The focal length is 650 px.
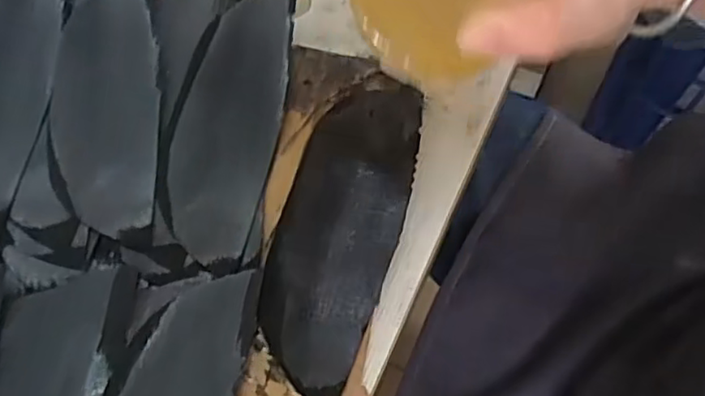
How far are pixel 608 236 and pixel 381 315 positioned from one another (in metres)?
0.226

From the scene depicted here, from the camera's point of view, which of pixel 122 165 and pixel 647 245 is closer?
pixel 122 165

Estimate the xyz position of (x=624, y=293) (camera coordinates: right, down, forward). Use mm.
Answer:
(169, 60, 404)

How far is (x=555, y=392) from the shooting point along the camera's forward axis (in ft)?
1.369

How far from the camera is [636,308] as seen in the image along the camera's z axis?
39.7 cm

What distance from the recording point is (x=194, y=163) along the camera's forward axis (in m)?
0.272

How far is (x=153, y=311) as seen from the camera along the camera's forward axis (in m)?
0.243

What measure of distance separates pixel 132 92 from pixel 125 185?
43mm

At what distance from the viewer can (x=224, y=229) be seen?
0.261 metres

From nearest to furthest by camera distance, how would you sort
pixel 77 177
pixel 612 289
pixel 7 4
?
pixel 77 177
pixel 7 4
pixel 612 289

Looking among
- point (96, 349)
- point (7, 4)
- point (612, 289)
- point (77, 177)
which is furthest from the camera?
point (612, 289)

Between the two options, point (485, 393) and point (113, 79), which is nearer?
point (113, 79)

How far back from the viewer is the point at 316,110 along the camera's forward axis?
291 millimetres

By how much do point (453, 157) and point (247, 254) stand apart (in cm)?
10.3

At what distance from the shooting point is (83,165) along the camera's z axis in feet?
0.872

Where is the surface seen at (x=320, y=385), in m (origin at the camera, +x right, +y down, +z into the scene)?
(-0.012, 0.070, 0.236)

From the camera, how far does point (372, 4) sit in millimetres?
230

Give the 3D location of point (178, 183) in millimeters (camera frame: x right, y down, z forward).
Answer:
(-72, -6, 268)

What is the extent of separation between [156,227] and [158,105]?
0.056m

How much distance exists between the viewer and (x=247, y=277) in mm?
248

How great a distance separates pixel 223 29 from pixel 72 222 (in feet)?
0.368

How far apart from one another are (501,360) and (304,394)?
0.762ft

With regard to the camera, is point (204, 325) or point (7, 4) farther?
point (7, 4)
